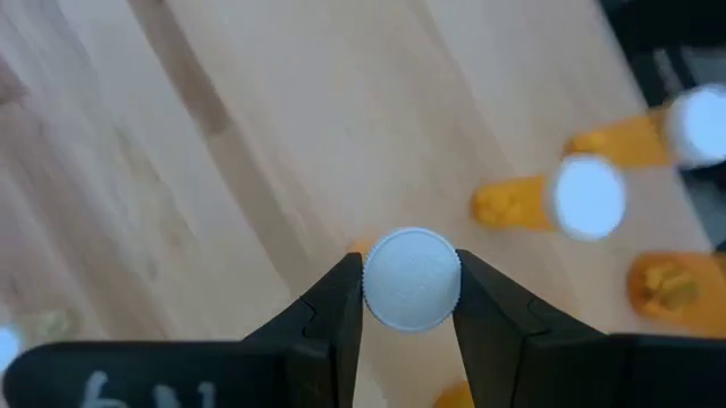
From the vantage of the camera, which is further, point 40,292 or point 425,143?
point 40,292

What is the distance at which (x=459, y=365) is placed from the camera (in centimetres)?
17.3

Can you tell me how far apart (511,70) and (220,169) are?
22.3 centimetres

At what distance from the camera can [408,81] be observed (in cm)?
17.2

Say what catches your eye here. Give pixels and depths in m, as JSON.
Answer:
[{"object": "orange bottle", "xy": [411, 279], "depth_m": 0.094}]

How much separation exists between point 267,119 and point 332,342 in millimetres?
117

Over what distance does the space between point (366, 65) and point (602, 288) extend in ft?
0.542

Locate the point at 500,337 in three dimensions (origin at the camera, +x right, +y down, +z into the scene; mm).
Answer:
(26, 25, 70)

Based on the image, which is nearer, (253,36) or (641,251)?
(253,36)

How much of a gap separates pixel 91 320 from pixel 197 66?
211 mm

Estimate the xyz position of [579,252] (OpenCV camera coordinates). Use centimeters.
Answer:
(10.9, 2.4, 18.8)

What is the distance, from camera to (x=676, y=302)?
0.557 ft

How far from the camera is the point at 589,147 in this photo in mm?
174

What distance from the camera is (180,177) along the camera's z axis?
11.33 inches

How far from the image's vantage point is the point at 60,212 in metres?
0.270

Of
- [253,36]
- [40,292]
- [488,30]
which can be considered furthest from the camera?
[40,292]

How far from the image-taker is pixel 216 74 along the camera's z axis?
6.09 inches

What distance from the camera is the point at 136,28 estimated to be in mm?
284
